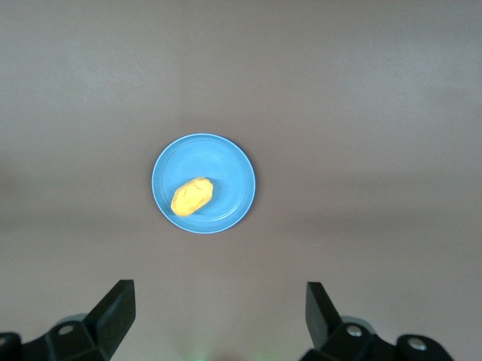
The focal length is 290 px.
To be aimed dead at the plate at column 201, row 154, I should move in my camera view up.
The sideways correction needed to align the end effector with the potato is 7.6 cm left.
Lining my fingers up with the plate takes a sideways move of 6.6 cm left.
